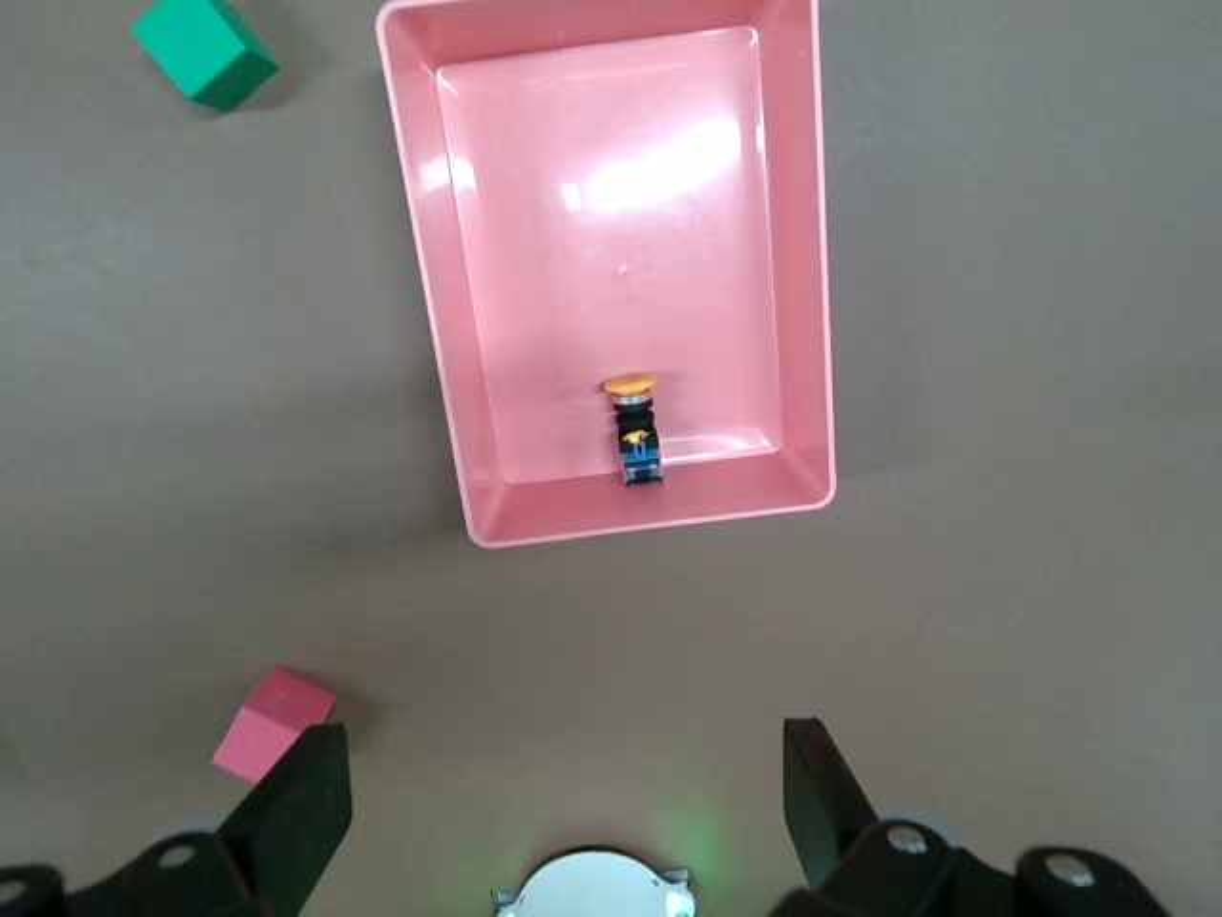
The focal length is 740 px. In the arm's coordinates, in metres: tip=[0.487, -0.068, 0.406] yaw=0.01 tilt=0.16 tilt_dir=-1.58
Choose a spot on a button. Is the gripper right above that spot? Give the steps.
Button: pixel (636, 430)
Where the gripper would land: (596, 392)
Offset right in the image ≈ 0.029 m
Offset up in the image ≈ -0.021 m
Image right, in the arm's axes = (cos(yaw), sin(yaw)) = (cos(0.01), sin(0.01)) = (1.000, 0.010)
Image up, in the arm's axes = (-sin(yaw), cos(yaw)) = (-0.010, 1.000)
Move = offset right × image right + offset up × image up = 0.029 × (1.000, 0.010) + (-0.021) × (-0.010, 1.000) = (0.029, -0.021) m
New position = tip + move = (0.487, -0.068) + (0.029, -0.021) = (0.516, -0.089) m
Length of the move = √(0.029² + (-0.021)²) = 0.036 m
Lined up (within 0.02 m)? 0.036 ≥ 0.02, so no
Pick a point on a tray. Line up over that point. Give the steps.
Tray: pixel (457, 400)
Where the gripper would land: (596, 392)
Offset right in the image ≈ -0.088 m
Offset up in the image ≈ 0.011 m
Image right, in the arm's axes = (cos(yaw), sin(yaw)) = (cos(0.01), sin(0.01)) = (1.000, 0.010)
Image up, in the arm's axes = (-sin(yaw), cos(yaw)) = (-0.010, 1.000)
Move = offset right × image right + offset up × image up = -0.088 × (1.000, 0.010) + 0.011 × (-0.010, 1.000) = (-0.088, 0.010) m
New position = tip + move = (0.487, -0.068) + (-0.088, 0.010) = (0.399, -0.058) m
Length of the move = √((-0.088)² + 0.010²) = 0.089 m
Lined up before moving (within 0.02 m)? 0.089 ≥ 0.02, so no
